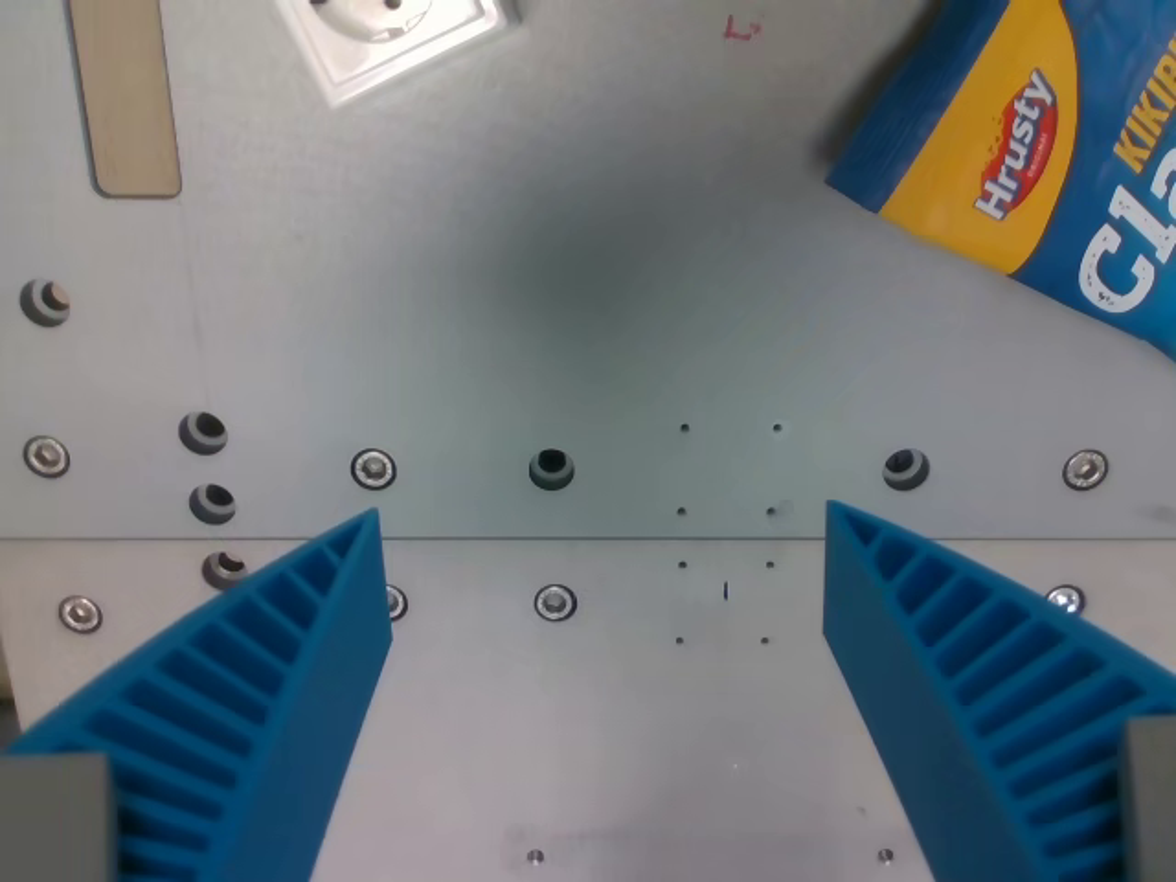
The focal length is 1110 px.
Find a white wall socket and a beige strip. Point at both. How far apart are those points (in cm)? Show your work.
White wall socket: at (357, 45), depth: about 38.2 cm
Beige strip: at (116, 32), depth: about 40.1 cm
Difference in the image plane: about 9.0 cm
Depth difference = 40.1 - 38.2 = 1.9 cm
Total distance = sqrt(difference in the image plane^2 + depth difference^2) = sqrt(9.0^2 + 1.9^2) = 9.2 cm
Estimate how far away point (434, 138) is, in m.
0.417
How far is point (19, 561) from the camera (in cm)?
48.9
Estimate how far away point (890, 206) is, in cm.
38.1
